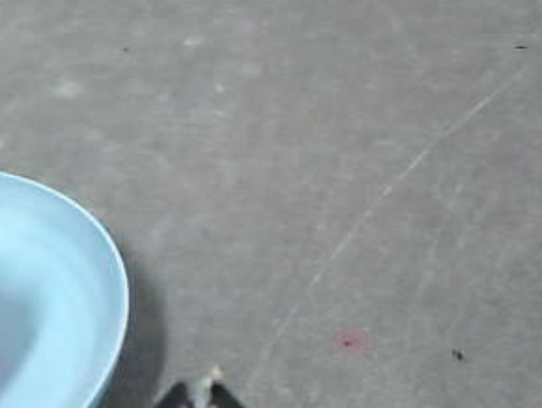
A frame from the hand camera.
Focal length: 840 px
Query: Estimate the distance that separates the point at (533, 98) and the plate located at (53, 298).
Result: 26.4 cm
Query: Depth of the plate located at (53, 298) from the viewer?
Result: 31.1 cm
Query: What's the z-distance of the point at (533, 98) from the camera?
Result: 44.0 cm
Query: Estimate the distance from the camera to the point at (498, 111).
Result: 43.0 cm
